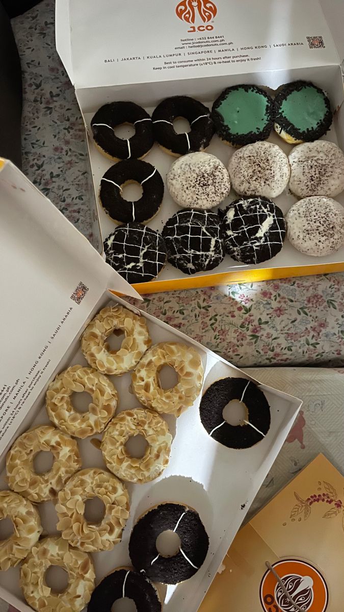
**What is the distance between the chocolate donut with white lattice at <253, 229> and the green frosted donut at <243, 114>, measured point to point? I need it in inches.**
Roughly 6.2in in a straight line.

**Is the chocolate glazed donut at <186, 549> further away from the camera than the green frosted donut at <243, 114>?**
No

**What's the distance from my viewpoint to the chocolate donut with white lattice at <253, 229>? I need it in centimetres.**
That's 76.2cm.

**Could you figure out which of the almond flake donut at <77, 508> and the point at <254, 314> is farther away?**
The point at <254, 314> is more distant.

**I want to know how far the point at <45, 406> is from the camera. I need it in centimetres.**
Close to 68.4cm.

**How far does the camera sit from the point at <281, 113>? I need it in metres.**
0.812m.

